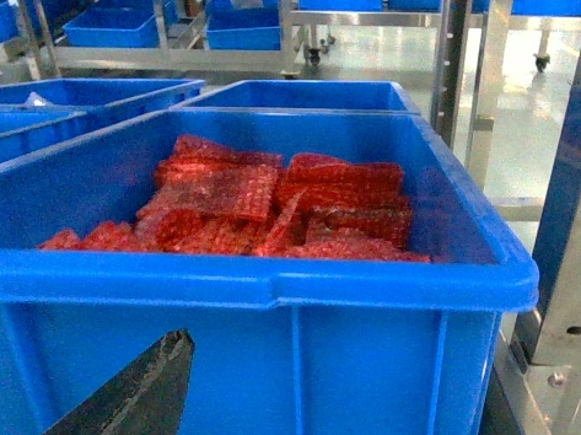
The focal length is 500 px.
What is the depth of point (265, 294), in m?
0.204
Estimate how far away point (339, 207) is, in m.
0.555
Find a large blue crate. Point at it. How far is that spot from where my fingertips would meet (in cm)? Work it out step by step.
Where the fingertips would meet: at (387, 350), depth ≈ 10.1 cm
Large blue crate: at (358, 96), depth ≈ 110.0 cm
Ahead = object depth − fingertip depth = 110.0 − 10.1 = 99.9 cm
Right of the fingertips ≈ 2.3 cm
Down from the fingertips ≈ -33.9 cm
Straight-line distance = √(ahead² + right² + down²) = √(99.9² + 2.3² + (-33.9)²) = 105.5 cm
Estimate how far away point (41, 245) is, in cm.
39.2
